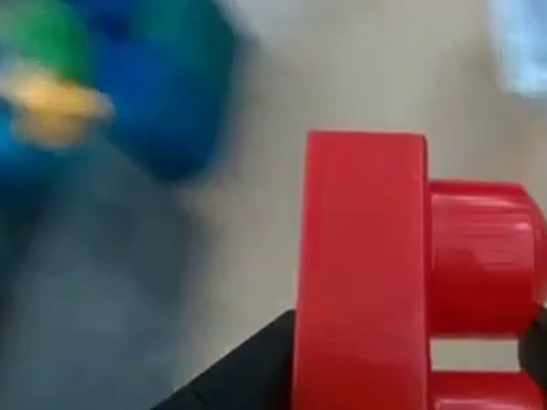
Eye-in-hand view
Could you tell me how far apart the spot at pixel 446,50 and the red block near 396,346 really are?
Roughly 22.1 centimetres

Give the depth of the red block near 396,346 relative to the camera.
Roughly 7.3 centimetres

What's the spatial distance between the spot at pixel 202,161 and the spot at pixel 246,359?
Roughly 25.2 centimetres

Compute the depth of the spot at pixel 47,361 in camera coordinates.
Roughly 22.5 centimetres

